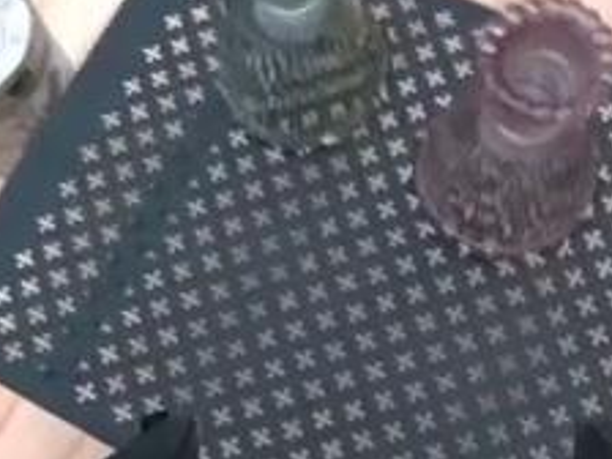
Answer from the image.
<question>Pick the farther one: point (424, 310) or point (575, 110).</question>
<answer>point (424, 310)</answer>
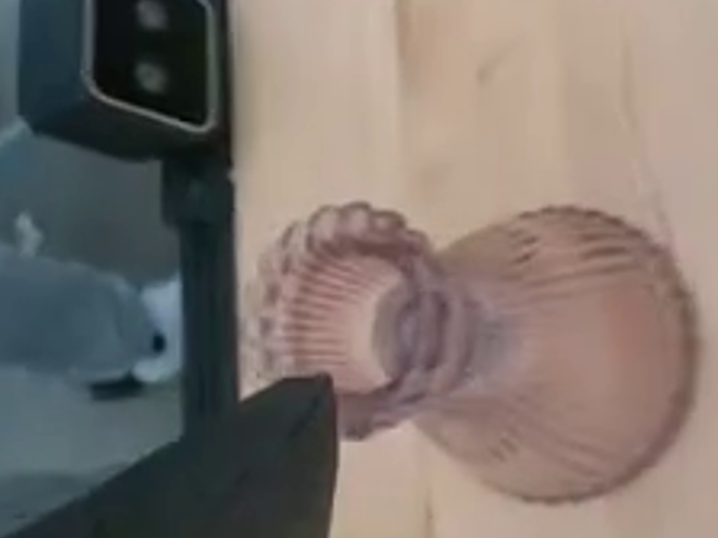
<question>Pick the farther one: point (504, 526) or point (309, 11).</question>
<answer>point (309, 11)</answer>
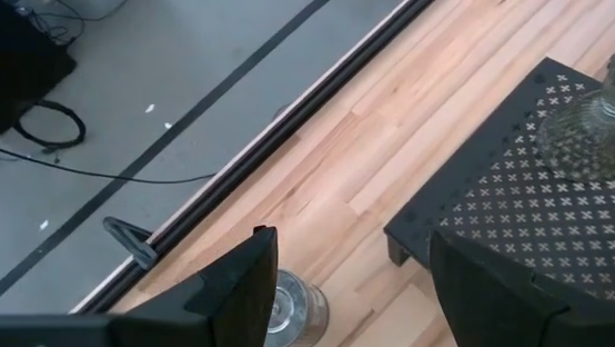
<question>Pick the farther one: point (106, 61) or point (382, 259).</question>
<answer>point (106, 61)</answer>
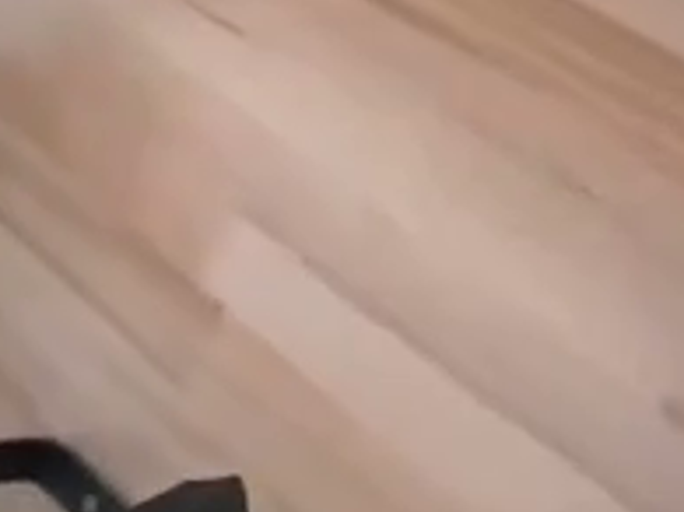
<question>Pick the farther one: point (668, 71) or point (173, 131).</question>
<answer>point (173, 131)</answer>
